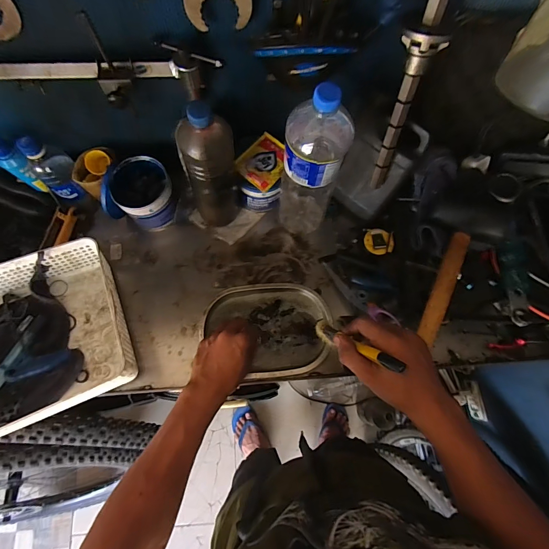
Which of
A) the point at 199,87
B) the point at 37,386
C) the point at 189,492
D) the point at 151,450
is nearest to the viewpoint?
the point at 151,450

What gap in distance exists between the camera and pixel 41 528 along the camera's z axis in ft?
4.041

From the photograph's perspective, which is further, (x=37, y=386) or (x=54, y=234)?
(x=54, y=234)

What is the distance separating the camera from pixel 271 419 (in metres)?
1.318

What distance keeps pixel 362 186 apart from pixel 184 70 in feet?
1.102

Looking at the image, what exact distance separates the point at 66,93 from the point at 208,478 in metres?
1.282

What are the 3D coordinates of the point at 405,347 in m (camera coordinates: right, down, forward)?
(0.151, 0.083, 0.385)

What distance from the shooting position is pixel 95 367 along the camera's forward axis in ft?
1.818

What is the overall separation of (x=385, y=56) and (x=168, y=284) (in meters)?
0.502

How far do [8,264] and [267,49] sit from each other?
0.501m

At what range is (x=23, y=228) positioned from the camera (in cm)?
62.3

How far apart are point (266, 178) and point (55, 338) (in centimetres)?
44.2

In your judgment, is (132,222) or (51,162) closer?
(51,162)

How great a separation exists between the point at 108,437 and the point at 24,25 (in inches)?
30.59

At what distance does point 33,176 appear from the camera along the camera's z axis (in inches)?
22.68

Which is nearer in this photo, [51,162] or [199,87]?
[199,87]

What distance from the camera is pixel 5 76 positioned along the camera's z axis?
17.21 inches

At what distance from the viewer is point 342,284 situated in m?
0.600

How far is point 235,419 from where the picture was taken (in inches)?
51.07

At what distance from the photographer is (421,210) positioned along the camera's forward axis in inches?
23.35

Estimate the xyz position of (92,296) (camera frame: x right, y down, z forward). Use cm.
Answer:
(-32.9, 3.9, 60.5)

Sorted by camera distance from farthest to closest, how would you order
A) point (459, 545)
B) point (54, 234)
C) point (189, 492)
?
point (189, 492) → point (54, 234) → point (459, 545)

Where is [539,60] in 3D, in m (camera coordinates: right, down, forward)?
(0.162, -0.131, 0.206)
